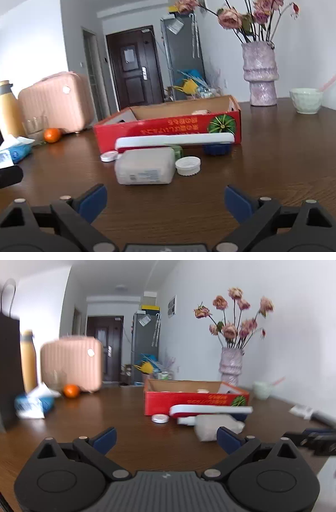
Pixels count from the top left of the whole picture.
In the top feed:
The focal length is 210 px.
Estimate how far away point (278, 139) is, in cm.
39.5
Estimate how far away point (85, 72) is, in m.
3.409
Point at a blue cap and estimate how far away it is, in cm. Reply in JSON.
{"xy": [217, 149], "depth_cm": 37.1}
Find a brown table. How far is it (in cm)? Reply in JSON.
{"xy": [293, 173], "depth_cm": 26.8}
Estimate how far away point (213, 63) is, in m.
2.454
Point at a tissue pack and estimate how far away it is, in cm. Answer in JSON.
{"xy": [11, 154], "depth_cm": 50.6}
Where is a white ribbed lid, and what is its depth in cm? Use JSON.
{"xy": [188, 165], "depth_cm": 32.8}
